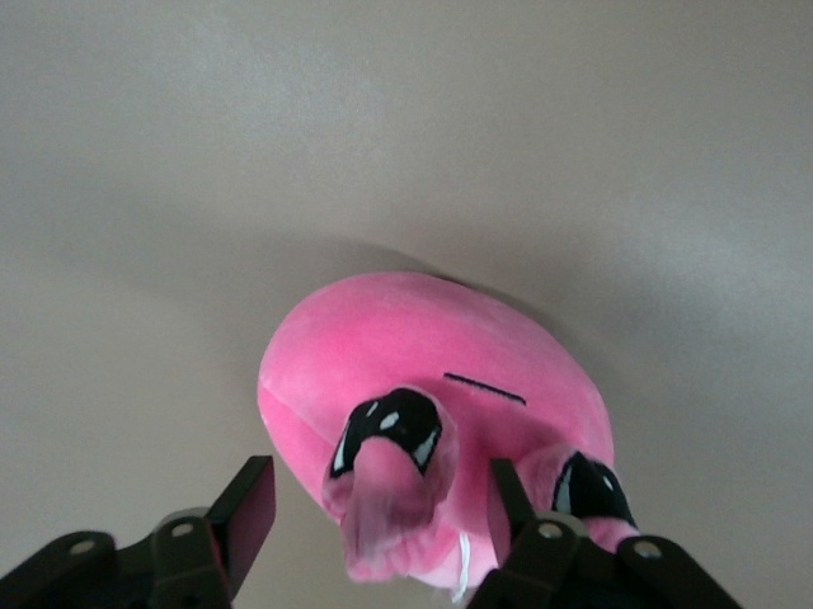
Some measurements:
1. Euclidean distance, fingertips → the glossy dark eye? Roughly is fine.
Something like 3 cm.
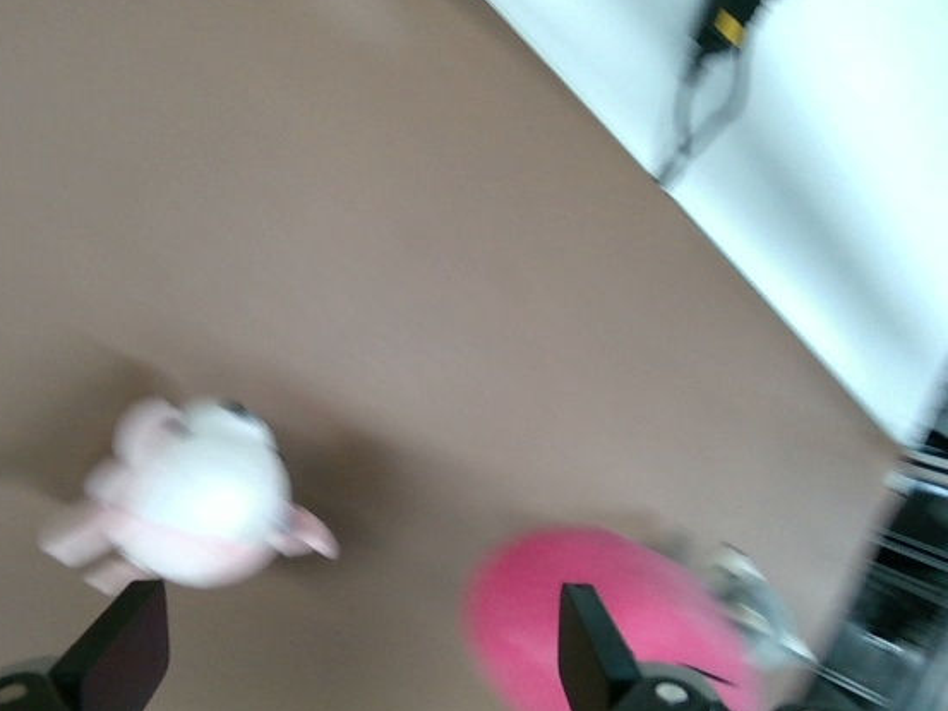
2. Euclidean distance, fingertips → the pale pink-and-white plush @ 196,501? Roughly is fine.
Something like 23 cm.
